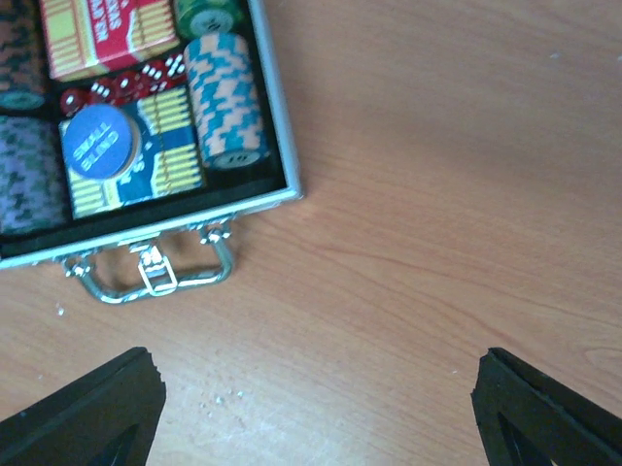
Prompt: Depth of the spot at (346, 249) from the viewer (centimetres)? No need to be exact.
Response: Approx. 24 centimetres.

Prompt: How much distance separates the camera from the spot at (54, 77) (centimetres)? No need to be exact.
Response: Approx. 25 centimetres.

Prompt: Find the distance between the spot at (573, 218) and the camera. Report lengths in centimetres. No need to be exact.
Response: Approx. 22 centimetres.

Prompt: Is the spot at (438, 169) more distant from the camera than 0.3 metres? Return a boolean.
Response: False

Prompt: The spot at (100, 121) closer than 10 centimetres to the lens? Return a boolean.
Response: False

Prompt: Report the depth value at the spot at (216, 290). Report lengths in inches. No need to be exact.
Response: Approx. 10 inches.

